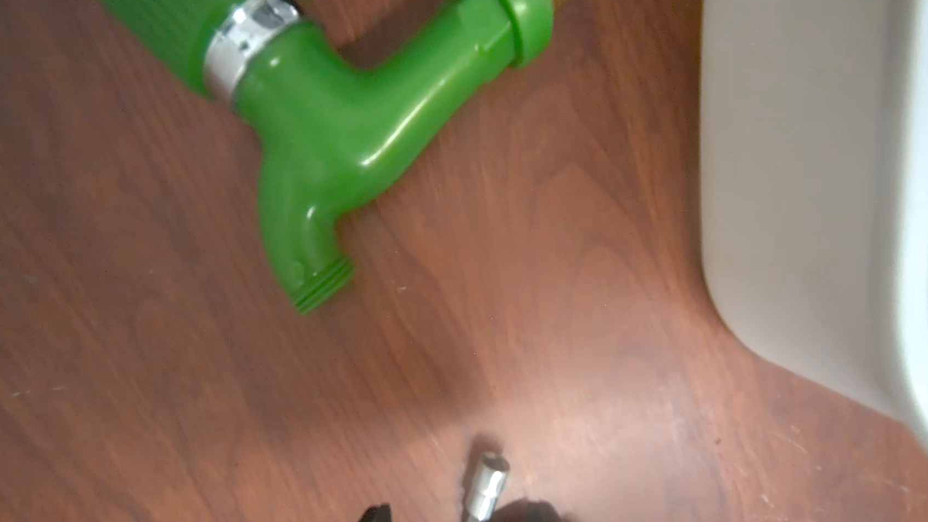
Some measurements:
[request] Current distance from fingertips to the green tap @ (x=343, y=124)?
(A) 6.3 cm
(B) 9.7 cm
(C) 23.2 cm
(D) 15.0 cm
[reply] (B) 9.7 cm
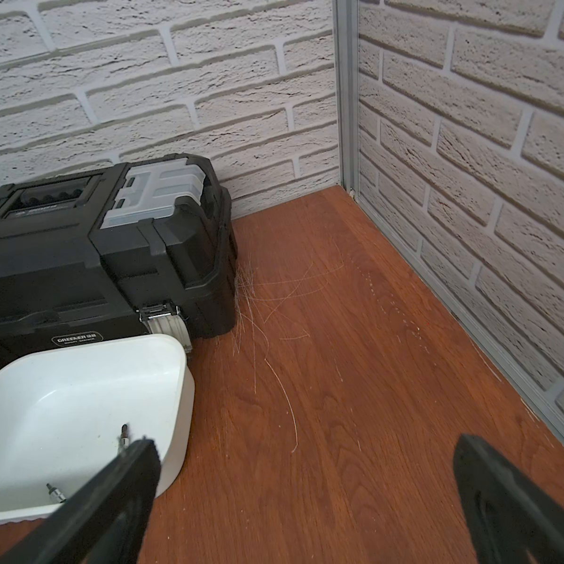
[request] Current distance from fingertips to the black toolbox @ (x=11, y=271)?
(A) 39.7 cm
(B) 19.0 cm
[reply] (A) 39.7 cm
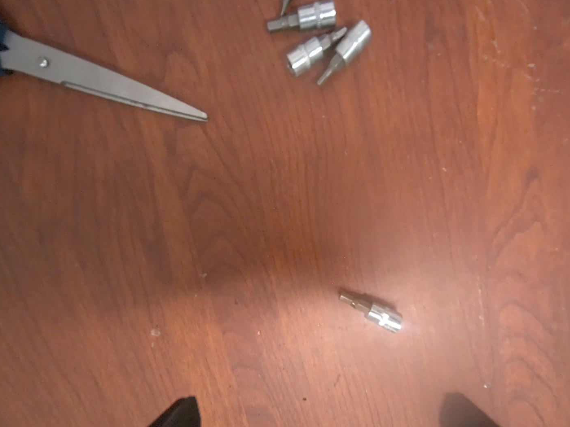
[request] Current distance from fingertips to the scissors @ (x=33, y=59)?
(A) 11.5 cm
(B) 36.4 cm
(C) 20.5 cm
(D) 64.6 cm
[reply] (C) 20.5 cm
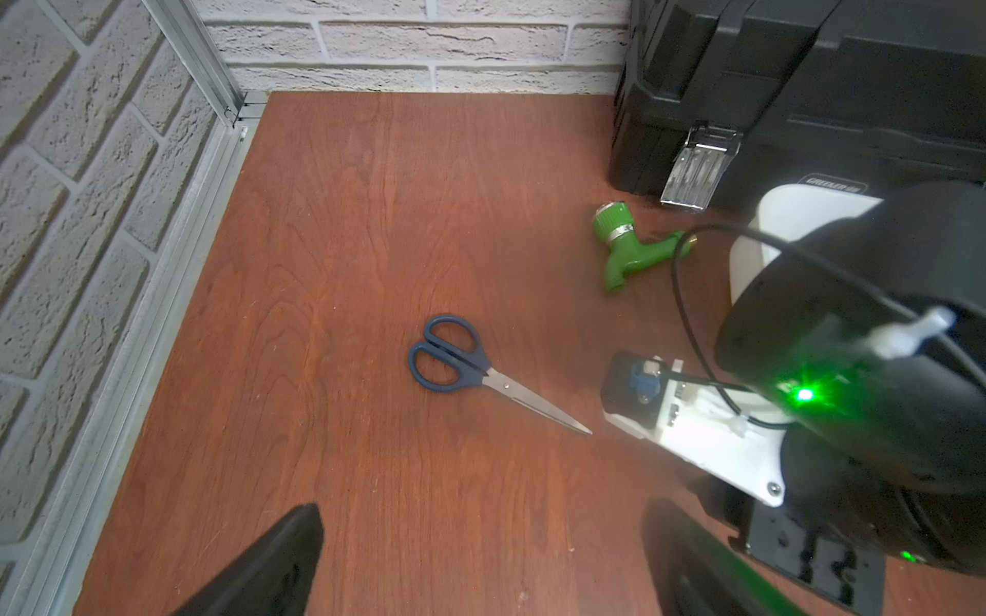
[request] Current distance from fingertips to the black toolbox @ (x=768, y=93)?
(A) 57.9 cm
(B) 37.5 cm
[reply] (B) 37.5 cm
